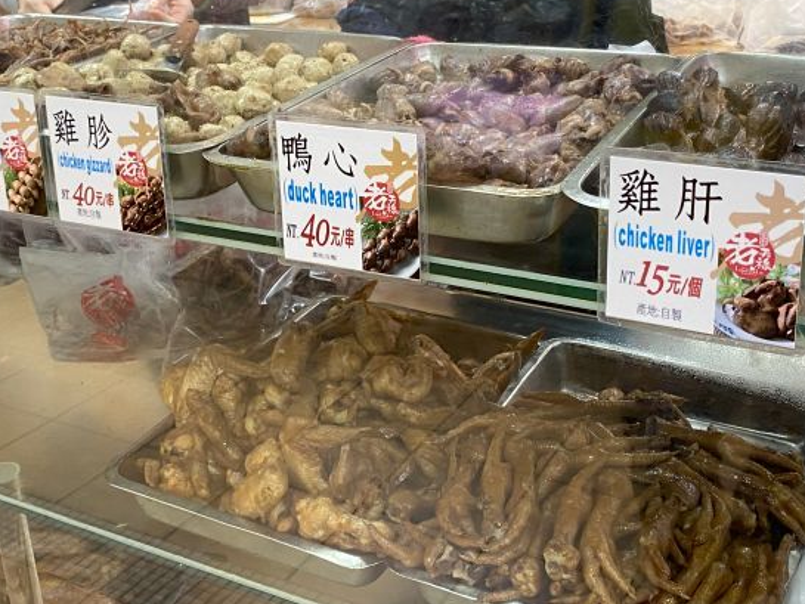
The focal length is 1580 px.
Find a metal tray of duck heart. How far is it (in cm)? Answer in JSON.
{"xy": [449, 198], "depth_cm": 142.9}
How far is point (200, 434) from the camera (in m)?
1.768
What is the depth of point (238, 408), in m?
1.788
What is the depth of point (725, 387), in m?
1.712
